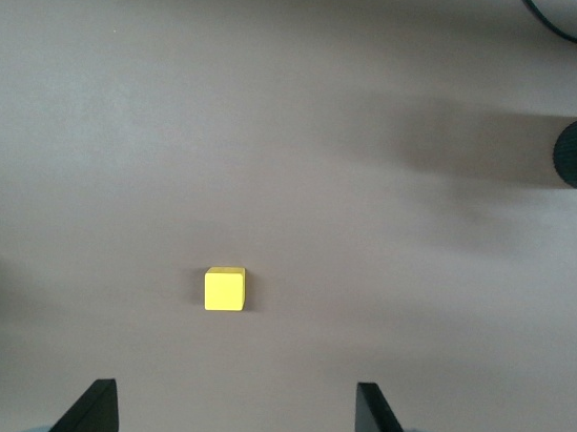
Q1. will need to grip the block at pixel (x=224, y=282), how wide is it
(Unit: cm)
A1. 5.1 cm

